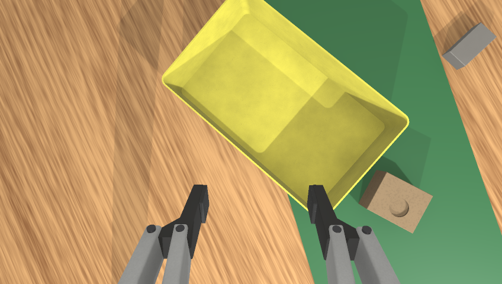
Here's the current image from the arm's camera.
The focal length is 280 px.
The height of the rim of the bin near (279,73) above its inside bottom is 72 mm.
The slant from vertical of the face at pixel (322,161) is 90 deg.
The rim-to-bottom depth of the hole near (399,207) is 3 mm.
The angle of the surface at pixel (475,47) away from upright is 90 deg.
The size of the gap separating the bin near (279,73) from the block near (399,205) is 29 mm.
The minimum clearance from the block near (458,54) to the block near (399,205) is 185 mm.
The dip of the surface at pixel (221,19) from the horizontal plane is 90 deg.
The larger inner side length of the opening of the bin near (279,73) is 278 mm.
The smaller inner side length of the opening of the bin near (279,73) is 165 mm.
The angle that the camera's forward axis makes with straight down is 5 deg.
